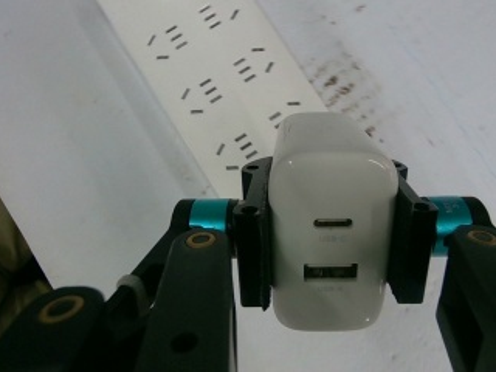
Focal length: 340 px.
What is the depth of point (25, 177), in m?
0.232
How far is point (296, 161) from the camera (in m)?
0.082
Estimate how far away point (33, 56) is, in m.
0.239
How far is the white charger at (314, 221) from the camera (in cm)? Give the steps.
Physical size ≈ 3.1 cm
Opposite edges: (272, 221), (391, 221)
Size in the image = 391 - 272 = 119 px
Distance from the camera = focal length × physical size / size in the image = 340 × 3.1 / 119 = 8.9 cm
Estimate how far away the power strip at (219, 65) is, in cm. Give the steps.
Physical size ≈ 8.4 cm
Opposite edges: (161, 103), (273, 31)
Size in the image = √((273 - 161)² + (103 - 31)²) = 133 px
Distance from the camera = focal length × physical size / size in the image = 340 × 8.4 / 133 = 21.5 cm
